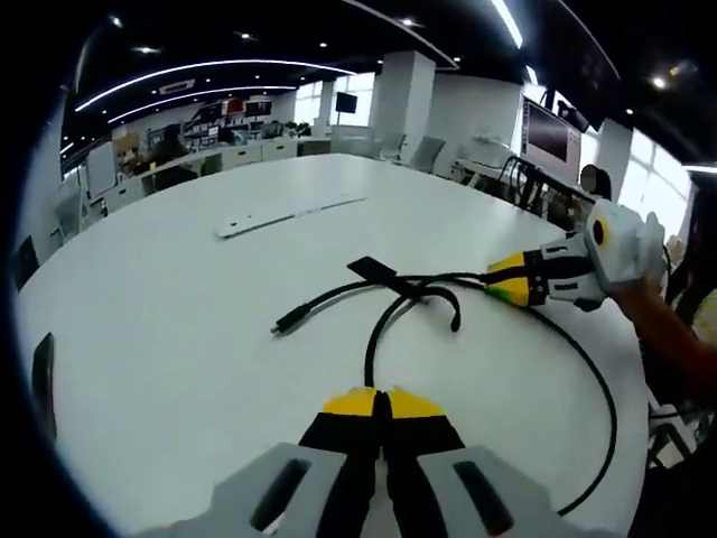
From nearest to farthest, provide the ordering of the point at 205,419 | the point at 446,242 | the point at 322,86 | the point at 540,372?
the point at 205,419 < the point at 540,372 < the point at 446,242 < the point at 322,86

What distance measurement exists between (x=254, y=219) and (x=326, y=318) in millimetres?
241

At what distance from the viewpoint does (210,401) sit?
0.368ft

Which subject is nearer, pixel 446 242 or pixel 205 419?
pixel 205 419

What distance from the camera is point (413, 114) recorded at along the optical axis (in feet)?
10.446

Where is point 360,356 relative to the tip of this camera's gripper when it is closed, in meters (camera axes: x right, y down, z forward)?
(-0.010, 0.009, 0.041)

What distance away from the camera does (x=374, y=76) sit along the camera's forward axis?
153.47 inches

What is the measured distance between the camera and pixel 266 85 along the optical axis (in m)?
4.511

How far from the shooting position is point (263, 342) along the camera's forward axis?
6.40 inches

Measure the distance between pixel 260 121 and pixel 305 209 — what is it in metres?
4.978

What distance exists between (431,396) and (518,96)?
189.29 inches

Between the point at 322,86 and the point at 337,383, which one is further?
the point at 322,86

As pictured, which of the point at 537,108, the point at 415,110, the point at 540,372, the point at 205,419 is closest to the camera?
the point at 205,419

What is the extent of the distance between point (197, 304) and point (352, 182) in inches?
19.12

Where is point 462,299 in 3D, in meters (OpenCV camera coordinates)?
(0.088, 0.025, 0.232)

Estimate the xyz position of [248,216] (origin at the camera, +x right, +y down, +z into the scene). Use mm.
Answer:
(-208, -95, 335)

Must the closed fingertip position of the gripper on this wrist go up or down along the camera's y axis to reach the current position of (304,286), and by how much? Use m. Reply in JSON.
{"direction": "up", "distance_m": 0.040}

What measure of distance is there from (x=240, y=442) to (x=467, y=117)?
15.882 feet

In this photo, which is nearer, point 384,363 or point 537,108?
point 384,363

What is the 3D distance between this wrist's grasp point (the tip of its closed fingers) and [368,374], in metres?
0.029

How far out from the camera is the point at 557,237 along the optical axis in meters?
0.480

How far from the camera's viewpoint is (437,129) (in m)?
3.887

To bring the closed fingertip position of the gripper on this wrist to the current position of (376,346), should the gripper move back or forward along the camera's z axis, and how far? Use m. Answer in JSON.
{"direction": "forward", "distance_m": 0.051}

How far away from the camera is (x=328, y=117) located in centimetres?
507.6

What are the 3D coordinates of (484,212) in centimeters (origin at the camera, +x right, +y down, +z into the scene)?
(25.6, -15.0, 50.8)

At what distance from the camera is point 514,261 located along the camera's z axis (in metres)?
0.229

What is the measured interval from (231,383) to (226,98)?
24.642 ft
